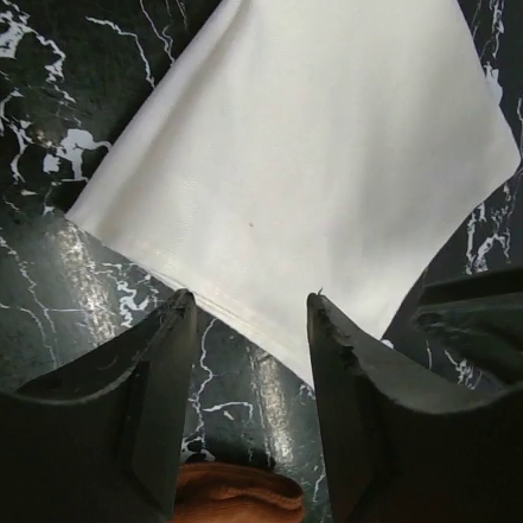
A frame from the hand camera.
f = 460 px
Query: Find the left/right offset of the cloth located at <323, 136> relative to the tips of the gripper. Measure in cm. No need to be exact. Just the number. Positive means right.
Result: 4
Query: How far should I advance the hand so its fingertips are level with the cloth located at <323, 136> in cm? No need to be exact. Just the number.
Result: 14
